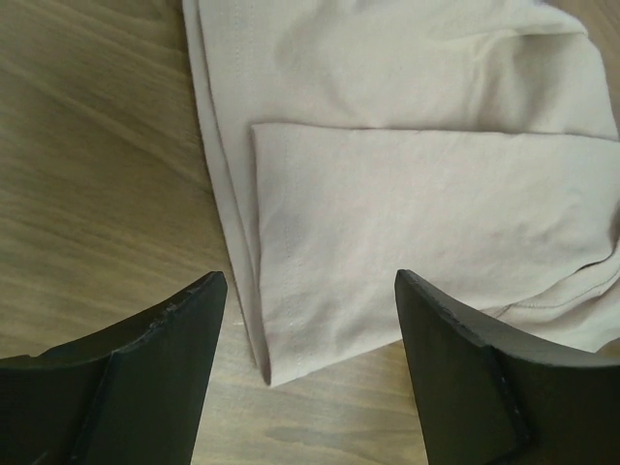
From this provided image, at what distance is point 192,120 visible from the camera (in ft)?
0.554

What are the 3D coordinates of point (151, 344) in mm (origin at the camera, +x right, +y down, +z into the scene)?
(-35, 25, 82)

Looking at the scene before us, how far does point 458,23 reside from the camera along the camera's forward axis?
0.223 meters

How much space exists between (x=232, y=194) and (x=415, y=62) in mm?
131

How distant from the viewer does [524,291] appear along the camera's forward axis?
9.82 inches

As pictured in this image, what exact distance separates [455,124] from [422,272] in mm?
95

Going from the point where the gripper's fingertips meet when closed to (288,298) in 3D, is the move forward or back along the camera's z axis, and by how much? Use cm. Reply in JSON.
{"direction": "forward", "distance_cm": 5.2}

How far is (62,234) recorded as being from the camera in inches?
6.02

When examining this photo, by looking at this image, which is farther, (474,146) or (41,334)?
(474,146)

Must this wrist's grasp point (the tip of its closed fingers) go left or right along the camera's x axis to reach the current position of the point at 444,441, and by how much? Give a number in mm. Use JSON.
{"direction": "right", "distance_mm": 36}

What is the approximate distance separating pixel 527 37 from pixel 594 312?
0.659 ft

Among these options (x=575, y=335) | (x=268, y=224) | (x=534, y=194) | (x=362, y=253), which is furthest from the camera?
(x=575, y=335)

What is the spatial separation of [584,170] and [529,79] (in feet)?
0.253

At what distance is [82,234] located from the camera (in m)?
0.156

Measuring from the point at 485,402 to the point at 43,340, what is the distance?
0.168 m

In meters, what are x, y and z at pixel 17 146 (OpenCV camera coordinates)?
(-0.112, -0.031, 0.143)

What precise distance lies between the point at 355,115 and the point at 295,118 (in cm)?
3.5

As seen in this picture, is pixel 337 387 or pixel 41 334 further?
pixel 337 387

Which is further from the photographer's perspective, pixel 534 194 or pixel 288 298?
pixel 534 194

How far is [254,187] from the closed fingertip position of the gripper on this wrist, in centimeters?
5.8

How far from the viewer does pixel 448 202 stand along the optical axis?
0.235m

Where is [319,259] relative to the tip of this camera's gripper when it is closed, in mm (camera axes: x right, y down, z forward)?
(5, -2, 57)

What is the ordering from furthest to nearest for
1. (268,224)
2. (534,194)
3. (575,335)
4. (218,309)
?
(575,335), (534,194), (268,224), (218,309)

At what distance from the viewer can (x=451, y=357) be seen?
9.0cm

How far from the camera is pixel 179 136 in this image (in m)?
0.167

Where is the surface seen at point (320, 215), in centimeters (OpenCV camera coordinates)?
(0.4, -0.8, 20.3)

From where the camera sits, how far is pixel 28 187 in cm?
14.6
